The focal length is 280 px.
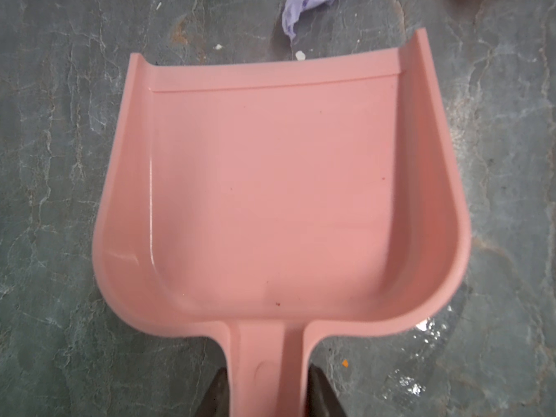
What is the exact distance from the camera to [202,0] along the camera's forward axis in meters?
0.190

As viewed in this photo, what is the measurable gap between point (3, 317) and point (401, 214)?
24.2cm

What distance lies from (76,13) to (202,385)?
0.248m

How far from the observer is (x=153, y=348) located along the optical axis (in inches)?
6.23

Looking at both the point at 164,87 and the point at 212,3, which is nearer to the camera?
the point at 164,87

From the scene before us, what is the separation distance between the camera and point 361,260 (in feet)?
0.405

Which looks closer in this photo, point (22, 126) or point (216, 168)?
point (216, 168)

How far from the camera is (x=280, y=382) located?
0.080 m

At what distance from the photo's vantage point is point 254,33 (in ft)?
0.600

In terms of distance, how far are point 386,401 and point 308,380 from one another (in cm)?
9.6

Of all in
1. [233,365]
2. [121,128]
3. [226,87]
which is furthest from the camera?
[226,87]

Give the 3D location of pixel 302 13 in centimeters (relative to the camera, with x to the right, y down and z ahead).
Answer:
(1.5, -11.5, 18.2)

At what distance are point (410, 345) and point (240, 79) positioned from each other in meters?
0.160

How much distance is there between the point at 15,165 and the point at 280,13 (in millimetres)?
200

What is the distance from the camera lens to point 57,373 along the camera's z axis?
161mm

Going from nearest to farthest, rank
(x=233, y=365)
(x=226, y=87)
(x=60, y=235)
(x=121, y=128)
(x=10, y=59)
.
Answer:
1. (x=233, y=365)
2. (x=121, y=128)
3. (x=226, y=87)
4. (x=60, y=235)
5. (x=10, y=59)

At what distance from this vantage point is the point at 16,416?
0.159m

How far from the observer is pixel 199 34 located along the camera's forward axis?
18.6 centimetres

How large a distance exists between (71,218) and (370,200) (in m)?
0.182

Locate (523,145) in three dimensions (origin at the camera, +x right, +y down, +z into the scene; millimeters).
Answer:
(136, -32, 158)

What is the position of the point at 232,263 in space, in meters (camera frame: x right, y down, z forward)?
(-0.021, 0.024, 0.128)

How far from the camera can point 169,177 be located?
14.0 centimetres

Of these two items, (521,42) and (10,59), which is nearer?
(521,42)
